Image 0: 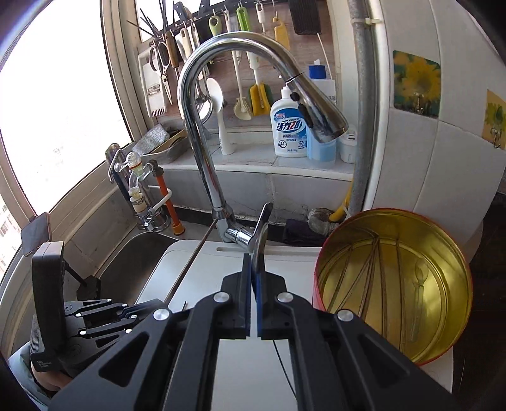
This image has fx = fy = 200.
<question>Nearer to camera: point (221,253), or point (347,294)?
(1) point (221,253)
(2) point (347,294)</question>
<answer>(2)</answer>
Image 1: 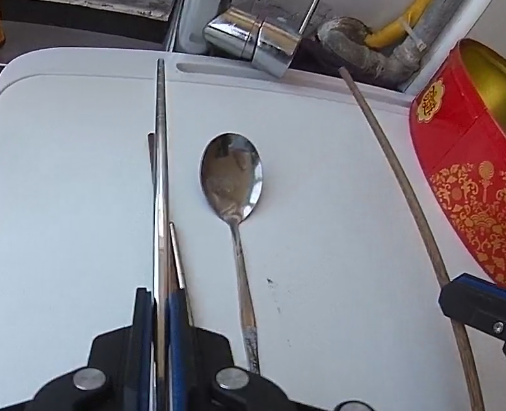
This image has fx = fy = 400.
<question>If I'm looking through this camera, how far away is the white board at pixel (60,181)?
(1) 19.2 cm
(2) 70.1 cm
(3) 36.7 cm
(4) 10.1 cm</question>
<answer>(1)</answer>
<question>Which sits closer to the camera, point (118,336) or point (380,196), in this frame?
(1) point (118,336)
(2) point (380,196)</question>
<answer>(1)</answer>
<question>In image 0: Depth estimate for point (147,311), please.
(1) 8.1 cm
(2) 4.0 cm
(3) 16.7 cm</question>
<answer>(3)</answer>
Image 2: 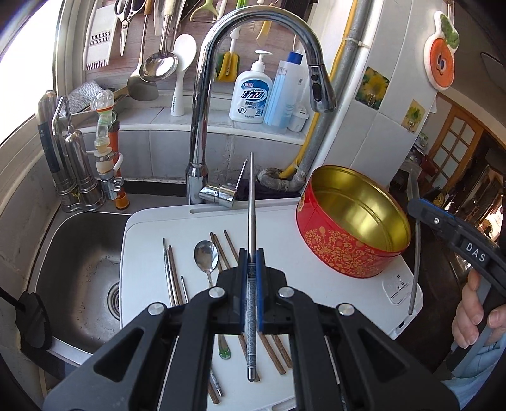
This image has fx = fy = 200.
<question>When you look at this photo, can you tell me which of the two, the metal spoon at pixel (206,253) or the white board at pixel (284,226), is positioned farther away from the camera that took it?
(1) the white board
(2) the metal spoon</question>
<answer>(1)</answer>
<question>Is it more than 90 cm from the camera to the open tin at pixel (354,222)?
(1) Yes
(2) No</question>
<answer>(2)</answer>
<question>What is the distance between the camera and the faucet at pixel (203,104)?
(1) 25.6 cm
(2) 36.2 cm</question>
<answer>(1)</answer>
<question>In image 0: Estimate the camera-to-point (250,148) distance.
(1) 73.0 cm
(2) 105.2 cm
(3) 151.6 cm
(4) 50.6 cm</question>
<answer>(4)</answer>
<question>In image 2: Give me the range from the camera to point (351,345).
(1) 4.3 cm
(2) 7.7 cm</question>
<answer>(1)</answer>
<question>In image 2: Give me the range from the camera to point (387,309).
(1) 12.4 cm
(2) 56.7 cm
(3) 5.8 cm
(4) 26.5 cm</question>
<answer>(4)</answer>
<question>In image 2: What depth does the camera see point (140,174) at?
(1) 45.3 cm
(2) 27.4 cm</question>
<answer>(1)</answer>
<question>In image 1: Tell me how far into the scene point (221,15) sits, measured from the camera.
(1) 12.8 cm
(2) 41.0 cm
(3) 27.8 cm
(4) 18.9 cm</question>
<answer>(3)</answer>
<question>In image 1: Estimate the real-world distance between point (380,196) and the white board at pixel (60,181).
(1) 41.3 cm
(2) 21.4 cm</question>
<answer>(2)</answer>
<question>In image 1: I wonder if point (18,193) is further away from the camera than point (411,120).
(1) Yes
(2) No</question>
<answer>(2)</answer>
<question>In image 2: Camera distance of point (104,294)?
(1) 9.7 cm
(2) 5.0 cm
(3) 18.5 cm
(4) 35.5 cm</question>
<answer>(4)</answer>
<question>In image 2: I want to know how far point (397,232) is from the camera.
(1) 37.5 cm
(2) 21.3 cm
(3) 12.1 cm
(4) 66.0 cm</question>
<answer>(1)</answer>
